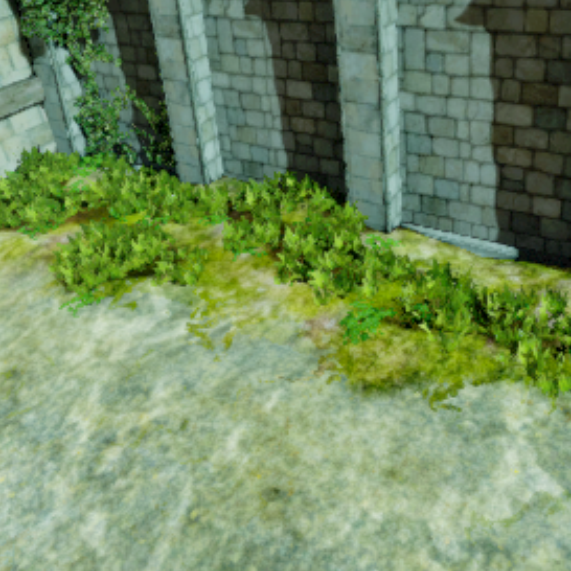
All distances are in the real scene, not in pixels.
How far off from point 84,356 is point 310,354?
2939 millimetres

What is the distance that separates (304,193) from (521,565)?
6.35 metres

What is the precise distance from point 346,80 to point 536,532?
604 centimetres

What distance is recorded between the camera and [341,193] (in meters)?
10.5

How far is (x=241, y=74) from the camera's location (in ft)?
35.9

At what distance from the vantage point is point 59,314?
9.81 metres

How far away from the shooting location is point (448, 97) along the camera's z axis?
29.2 feet

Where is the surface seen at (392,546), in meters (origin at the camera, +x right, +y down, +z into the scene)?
(0.92, 2.08, 6.06)

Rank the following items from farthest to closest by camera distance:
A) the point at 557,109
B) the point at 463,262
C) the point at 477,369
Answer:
the point at 463,262 → the point at 557,109 → the point at 477,369

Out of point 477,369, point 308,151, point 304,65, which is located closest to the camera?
point 477,369

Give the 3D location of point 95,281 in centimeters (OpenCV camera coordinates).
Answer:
(-264, -16, 983)

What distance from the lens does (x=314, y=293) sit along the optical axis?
883 cm

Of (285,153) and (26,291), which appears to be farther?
(285,153)

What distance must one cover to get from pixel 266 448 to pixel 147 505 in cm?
120

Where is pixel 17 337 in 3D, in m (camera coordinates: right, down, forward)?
(-3.56, 0.58, 9.67)

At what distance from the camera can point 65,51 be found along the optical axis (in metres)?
13.2

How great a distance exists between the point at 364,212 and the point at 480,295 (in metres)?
2.73

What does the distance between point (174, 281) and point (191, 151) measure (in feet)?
10.5

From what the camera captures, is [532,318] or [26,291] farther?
[26,291]

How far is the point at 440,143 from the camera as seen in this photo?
30.7 ft

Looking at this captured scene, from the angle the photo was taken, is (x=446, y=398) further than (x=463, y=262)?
No

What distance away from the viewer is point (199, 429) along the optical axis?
24.8 feet

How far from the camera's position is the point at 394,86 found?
363 inches
